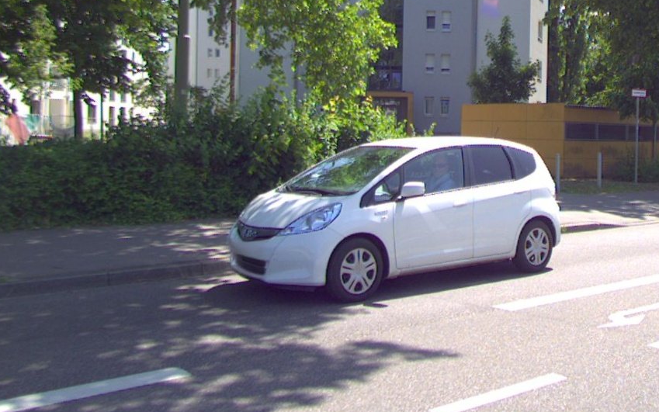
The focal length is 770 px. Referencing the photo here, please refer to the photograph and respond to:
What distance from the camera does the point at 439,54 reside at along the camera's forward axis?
48.1m

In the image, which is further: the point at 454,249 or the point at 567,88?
the point at 567,88

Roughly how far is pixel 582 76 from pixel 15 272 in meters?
63.4

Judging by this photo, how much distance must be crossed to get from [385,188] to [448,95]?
138 feet

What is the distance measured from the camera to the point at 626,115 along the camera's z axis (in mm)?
22655

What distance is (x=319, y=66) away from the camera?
795 inches

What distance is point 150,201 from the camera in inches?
471

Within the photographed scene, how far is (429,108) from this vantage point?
160ft

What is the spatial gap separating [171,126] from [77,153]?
1.60m

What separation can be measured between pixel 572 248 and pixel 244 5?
1109 centimetres

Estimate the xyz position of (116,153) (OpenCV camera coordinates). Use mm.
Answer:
(-3108, -781, 12056)

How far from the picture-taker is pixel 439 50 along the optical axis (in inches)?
1892

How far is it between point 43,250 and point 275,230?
3.50 metres

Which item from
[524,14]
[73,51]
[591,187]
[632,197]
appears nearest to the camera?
[632,197]

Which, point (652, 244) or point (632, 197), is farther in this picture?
point (632, 197)

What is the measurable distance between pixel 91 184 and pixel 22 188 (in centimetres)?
88

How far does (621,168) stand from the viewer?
22307mm

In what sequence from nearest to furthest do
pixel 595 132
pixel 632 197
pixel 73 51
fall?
pixel 632 197 < pixel 595 132 < pixel 73 51

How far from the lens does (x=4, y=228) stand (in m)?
11.1

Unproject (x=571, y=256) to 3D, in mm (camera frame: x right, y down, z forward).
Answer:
(3099, 631, 9614)

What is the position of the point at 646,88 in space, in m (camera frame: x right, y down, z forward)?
(9.49, -3.35, 21.85)

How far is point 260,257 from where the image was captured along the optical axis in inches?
297
